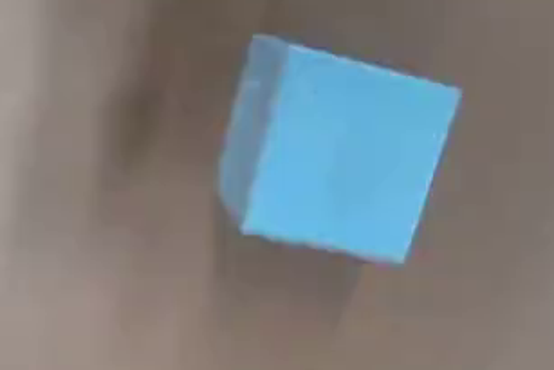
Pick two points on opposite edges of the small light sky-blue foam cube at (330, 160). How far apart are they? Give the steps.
Physical size ≈ 6.1 cm
Edges: (307, 246), (358, 59)
Size in pixels = √((358 - 307)² + (246 - 59)²) = 194 px
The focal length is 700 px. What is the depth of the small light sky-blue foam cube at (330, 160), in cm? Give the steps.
Depth = focal length × physical size / size in pixels = 700 × 6.1 / 194 = 22.0 cm
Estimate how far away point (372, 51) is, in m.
0.272
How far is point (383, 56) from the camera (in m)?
0.273
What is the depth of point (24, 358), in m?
0.288
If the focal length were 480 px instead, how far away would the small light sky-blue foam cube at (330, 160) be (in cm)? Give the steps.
Depth = focal length × physical size / size in pixels = 480 × 6.1 / 194 = 15.1 cm
